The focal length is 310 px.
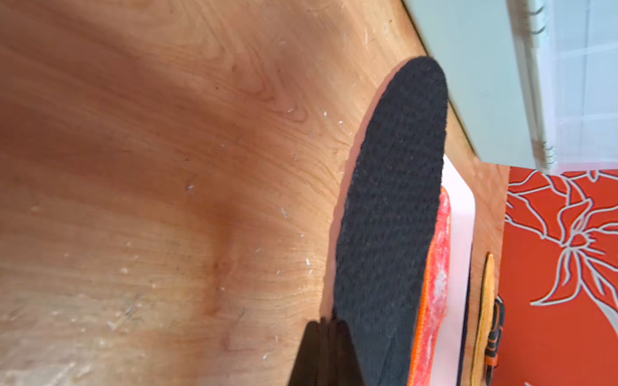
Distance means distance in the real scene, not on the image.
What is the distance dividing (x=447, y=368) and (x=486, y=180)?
368mm

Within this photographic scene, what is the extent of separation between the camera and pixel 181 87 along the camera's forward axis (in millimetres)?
133

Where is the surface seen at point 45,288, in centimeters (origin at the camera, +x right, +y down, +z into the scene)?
(-8.6, 2.9, 10.8)

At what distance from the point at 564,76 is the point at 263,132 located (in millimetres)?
297

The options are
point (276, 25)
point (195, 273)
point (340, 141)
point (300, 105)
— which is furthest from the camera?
point (340, 141)

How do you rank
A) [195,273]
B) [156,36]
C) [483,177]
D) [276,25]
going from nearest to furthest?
[156,36]
[195,273]
[276,25]
[483,177]

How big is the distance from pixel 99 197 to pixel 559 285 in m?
0.927

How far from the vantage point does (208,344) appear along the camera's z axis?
15.6cm

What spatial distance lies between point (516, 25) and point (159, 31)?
0.266 meters

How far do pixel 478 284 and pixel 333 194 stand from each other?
496 mm

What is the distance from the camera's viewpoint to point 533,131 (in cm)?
35.9

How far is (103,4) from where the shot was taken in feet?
0.357

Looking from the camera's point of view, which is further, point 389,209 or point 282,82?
point 282,82

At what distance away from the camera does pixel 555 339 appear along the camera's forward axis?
2.298ft

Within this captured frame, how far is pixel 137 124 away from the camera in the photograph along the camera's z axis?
0.399 feet

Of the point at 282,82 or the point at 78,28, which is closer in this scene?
the point at 78,28

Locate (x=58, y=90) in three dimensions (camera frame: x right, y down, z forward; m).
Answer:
(-0.083, -0.032, 0.103)

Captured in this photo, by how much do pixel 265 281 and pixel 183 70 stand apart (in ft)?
0.367

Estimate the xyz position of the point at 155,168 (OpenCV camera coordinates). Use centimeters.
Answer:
(-6.3, -1.0, 12.9)

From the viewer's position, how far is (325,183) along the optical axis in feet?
0.698

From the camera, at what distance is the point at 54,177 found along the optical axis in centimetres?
10.5

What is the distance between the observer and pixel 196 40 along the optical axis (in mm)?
135

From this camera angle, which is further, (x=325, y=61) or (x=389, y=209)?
(x=325, y=61)
